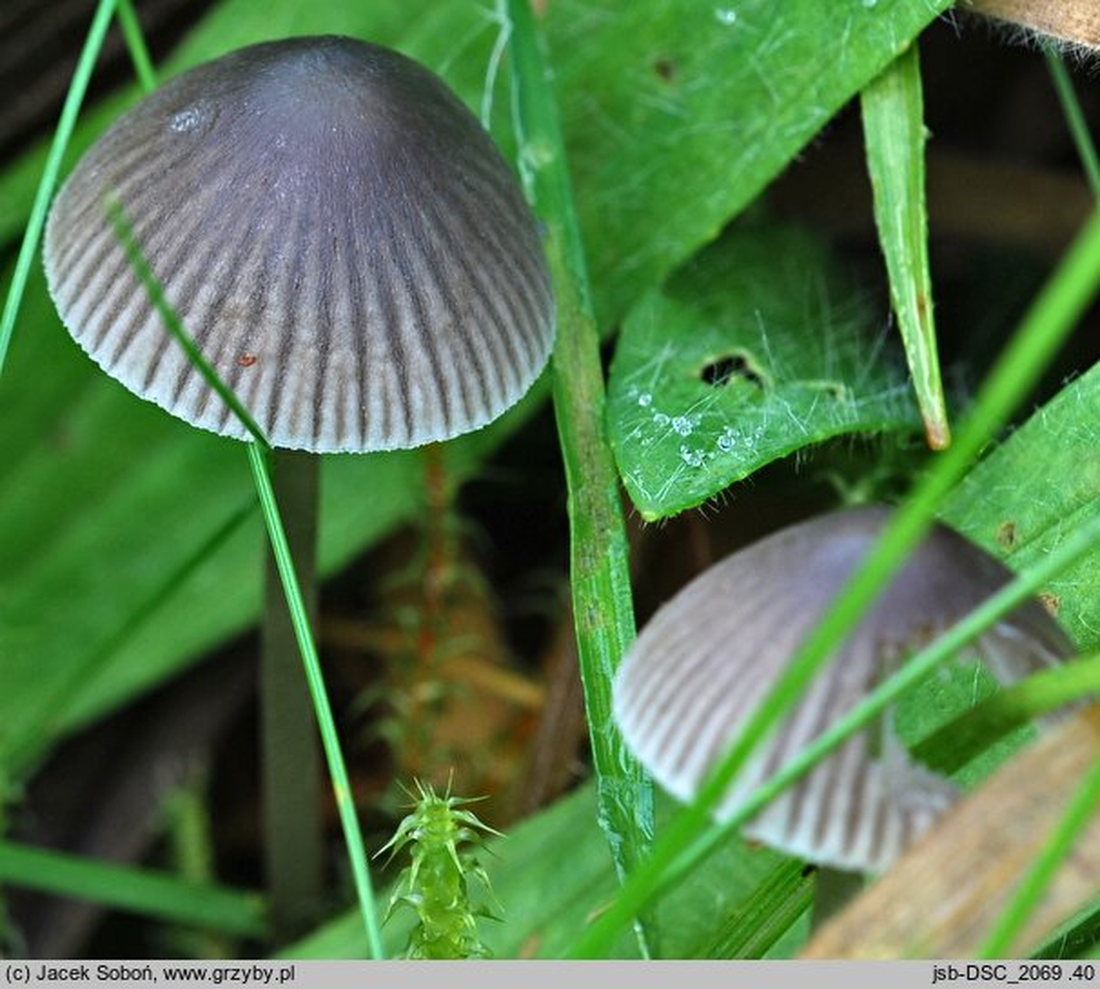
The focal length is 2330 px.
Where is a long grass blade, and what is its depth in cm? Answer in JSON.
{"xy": [287, 579], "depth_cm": 10.3}
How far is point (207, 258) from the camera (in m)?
0.103
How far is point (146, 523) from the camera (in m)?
0.138
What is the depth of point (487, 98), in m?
0.129
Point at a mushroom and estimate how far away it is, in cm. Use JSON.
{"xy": [307, 283], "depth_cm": 10.3}
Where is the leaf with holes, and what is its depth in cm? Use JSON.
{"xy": [743, 371], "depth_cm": 12.3}
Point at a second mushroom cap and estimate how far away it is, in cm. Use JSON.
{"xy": [756, 648], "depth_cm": 9.0}
